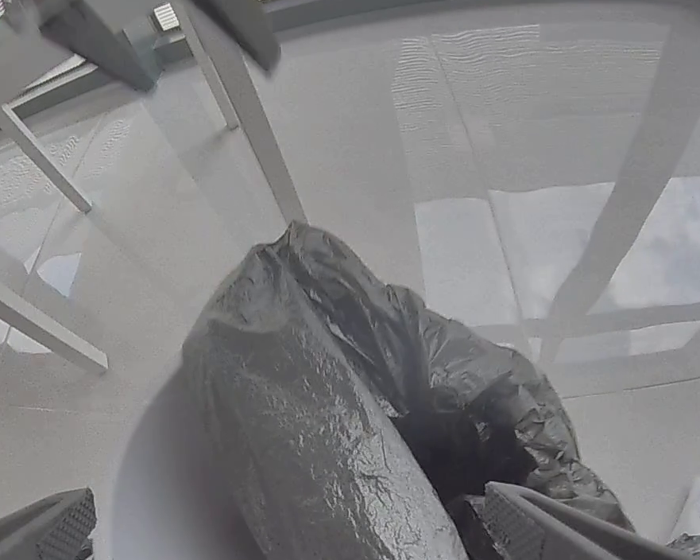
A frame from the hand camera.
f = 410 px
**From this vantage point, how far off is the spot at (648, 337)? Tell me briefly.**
Somewhere near 0.407 meters.

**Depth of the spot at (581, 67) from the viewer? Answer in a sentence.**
That's 0.660 meters.

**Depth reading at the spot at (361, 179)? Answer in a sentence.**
That's 0.598 meters.

